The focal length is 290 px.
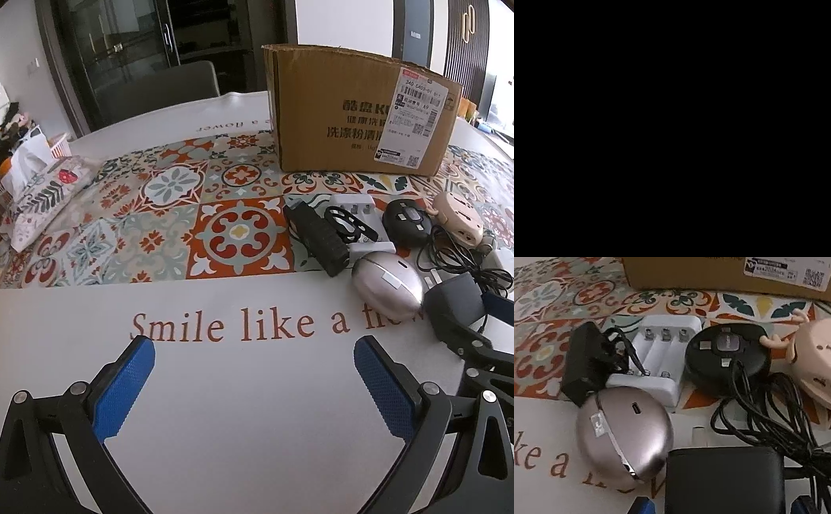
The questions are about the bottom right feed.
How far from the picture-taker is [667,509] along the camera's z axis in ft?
0.377

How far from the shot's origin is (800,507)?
0.092 meters

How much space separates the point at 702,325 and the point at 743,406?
106 millimetres

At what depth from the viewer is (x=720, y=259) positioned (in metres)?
0.234

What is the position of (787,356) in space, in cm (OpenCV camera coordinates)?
(6.6, -1.8, 16.0)

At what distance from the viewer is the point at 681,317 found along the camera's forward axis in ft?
0.708

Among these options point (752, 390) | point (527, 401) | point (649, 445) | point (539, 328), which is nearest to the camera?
point (649, 445)

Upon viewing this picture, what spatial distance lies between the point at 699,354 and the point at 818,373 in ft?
0.231

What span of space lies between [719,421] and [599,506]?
0.085 m

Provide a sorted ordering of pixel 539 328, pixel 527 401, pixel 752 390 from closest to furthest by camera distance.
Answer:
pixel 752 390 → pixel 527 401 → pixel 539 328

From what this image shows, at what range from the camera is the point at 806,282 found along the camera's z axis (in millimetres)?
223

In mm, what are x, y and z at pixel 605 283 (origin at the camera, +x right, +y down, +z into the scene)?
(-82, -121, 323)

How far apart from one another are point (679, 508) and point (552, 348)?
200 millimetres

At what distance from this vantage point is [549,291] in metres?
0.347

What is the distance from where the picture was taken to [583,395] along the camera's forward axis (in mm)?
180

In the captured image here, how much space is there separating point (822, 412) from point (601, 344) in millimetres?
151

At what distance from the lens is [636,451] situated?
0.445 feet

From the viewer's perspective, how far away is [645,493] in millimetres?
147

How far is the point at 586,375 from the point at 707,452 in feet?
0.307

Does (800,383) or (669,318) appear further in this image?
(669,318)

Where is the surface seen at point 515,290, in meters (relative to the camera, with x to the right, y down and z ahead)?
(-0.248, -0.153, 0.390)

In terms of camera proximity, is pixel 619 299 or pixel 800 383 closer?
pixel 800 383

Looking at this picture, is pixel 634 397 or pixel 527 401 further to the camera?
pixel 527 401
